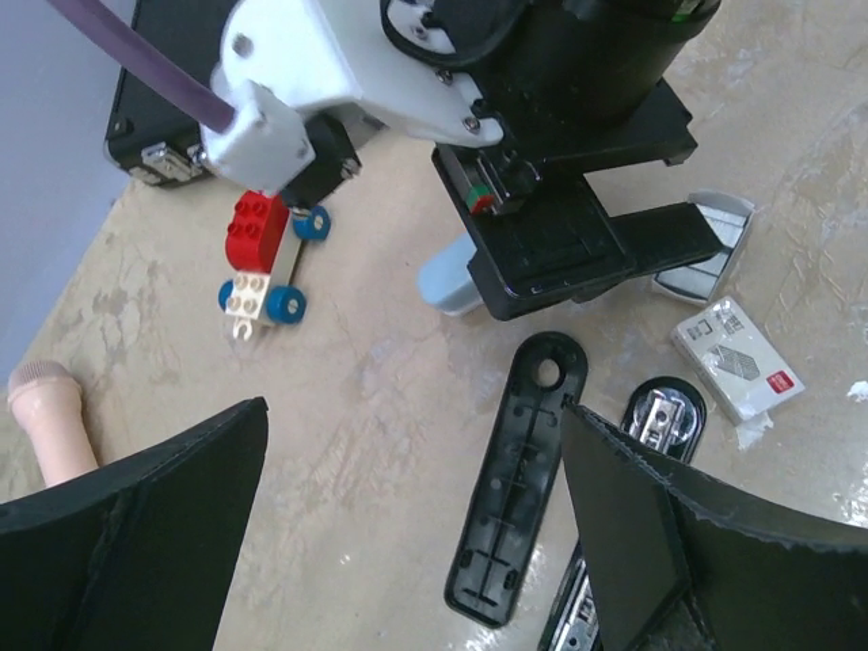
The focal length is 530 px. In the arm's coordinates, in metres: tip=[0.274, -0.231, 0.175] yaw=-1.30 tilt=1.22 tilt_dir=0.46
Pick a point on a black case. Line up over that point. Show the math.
Black case: at (152, 139)
Spot straight below the gripper: (553, 461)
Gap right in the picture ≈ -0.282 m
Gap up in the picture ≈ 0.252 m
Picture right, in the arm's axes = (cos(yaw), sin(yaw)) = (cos(-1.30), sin(-1.30)) = (0.267, -0.964)
Picture up, in the arm's axes = (-sin(yaw), cos(yaw)) = (0.964, 0.267)
Move = gap right × picture right + gap up × picture up = -0.282 × (0.267, -0.964) + 0.252 × (0.964, 0.267) = (0.168, 0.339) m
New position = tip + move = (0.274, -0.231) + (0.168, 0.339) = (0.442, 0.108) m
Length of the move = √(0.168² + 0.339²) = 0.378 m
Lined up to begin with (within 0.02 m)? 0.378 ≥ 0.02, so no
